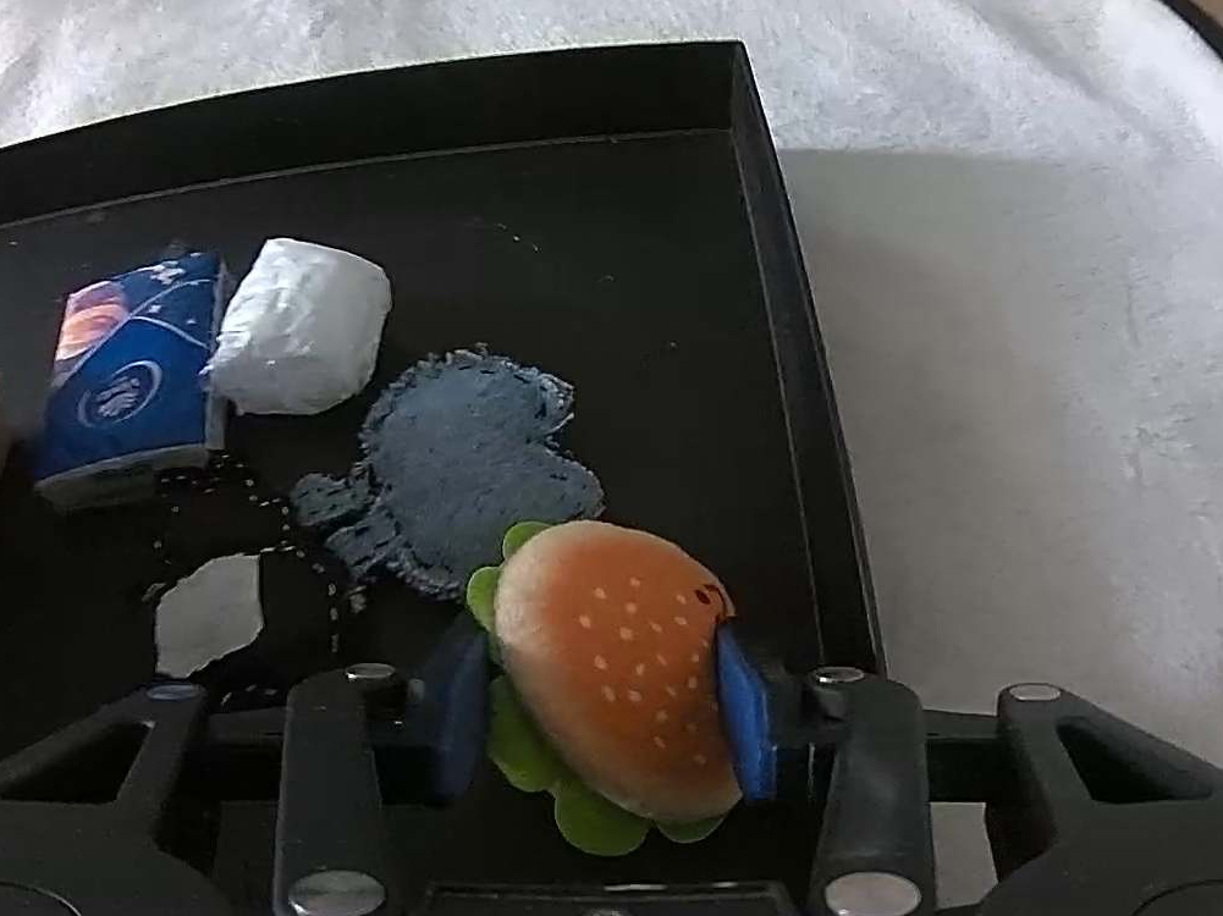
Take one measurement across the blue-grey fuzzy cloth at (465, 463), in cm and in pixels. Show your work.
Physical size ≈ 5.9 cm
Edges: (327, 548), (573, 399)
Apparent size = √((573 − 327)² + (548 − 399)²) = 288 px
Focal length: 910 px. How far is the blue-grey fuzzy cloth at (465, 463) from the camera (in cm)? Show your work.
Depth = focal length × physical size ÷ apparent size = 910 × 5.9 ÷ 288 = 18.6 cm
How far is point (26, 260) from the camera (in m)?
0.25
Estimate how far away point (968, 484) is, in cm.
18.2
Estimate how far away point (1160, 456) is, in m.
0.18
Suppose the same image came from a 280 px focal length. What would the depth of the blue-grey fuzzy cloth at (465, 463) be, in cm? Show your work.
Depth = focal length × physical size ÷ apparent size = 280 × 5.9 ÷ 288 = 5.7 cm
